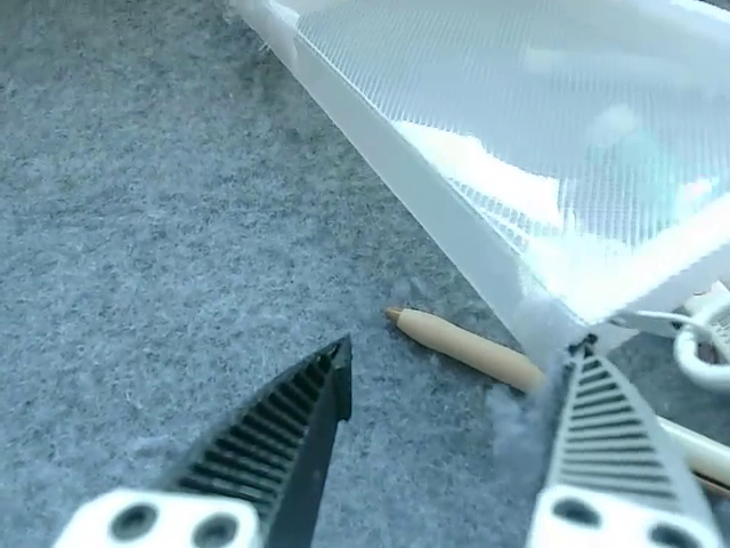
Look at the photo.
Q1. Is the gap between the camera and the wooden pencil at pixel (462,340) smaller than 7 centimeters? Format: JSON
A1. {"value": false}

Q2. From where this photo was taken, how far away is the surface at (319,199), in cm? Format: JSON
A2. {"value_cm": 21.2}

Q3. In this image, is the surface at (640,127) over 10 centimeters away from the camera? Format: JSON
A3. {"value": true}

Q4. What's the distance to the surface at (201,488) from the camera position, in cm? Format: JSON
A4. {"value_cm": 8.2}

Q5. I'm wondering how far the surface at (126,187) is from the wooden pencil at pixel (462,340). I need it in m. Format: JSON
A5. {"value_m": 0.157}

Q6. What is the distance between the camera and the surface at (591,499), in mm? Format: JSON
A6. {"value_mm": 69}

